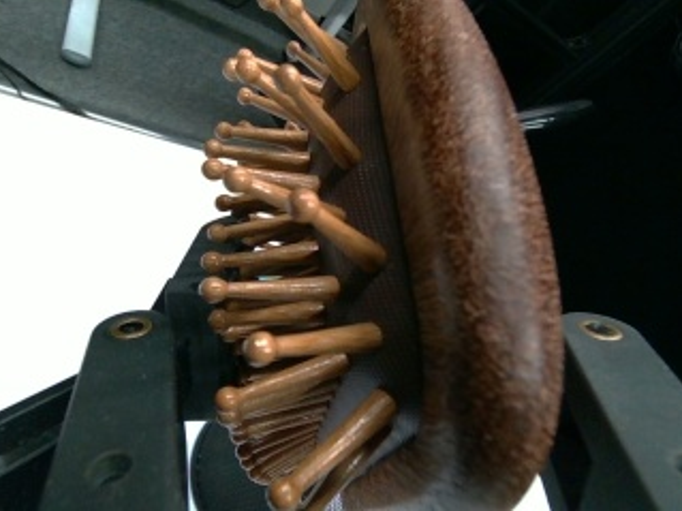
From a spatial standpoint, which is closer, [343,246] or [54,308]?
[343,246]

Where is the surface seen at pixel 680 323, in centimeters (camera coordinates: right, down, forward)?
(71.2, 14.4, 101.8)

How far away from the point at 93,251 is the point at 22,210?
4.6cm

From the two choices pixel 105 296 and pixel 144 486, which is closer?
pixel 144 486

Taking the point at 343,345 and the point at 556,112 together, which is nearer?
the point at 343,345

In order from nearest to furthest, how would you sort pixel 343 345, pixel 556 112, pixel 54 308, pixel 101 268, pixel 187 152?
pixel 343 345
pixel 54 308
pixel 101 268
pixel 187 152
pixel 556 112

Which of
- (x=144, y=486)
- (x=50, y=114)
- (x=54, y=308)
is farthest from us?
(x=50, y=114)

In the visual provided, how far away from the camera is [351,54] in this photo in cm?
8.2

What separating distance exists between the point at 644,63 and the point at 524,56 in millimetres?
271

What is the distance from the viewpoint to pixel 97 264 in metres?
0.28

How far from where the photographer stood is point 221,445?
0.25 m

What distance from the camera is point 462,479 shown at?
0.06 metres

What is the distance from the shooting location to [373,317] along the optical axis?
0.07 metres

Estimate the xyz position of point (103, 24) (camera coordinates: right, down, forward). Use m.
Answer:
(-0.692, -0.674, 1.298)

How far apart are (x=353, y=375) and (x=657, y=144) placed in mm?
1297

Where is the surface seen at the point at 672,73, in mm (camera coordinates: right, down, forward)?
(759, -418, 1111)

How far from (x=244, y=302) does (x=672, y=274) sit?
1.22 metres

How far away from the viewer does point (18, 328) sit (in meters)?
0.23

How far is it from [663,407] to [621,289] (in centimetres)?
121.2

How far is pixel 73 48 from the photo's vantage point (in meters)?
1.14

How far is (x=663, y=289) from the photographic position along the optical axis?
105.4 cm

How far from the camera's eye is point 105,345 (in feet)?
0.23

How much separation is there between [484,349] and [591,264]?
49.94 inches
